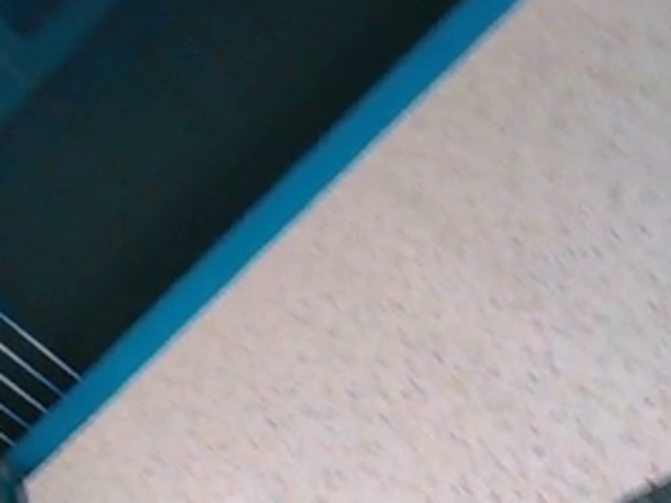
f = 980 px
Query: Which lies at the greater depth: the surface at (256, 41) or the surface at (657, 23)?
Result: surface at (256, 41)
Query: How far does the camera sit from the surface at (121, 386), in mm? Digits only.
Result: 692
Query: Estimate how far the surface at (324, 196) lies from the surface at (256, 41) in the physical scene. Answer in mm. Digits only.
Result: 127
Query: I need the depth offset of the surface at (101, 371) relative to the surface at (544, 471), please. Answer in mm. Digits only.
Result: 319
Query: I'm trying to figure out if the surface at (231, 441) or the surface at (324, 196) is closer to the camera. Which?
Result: surface at (231, 441)
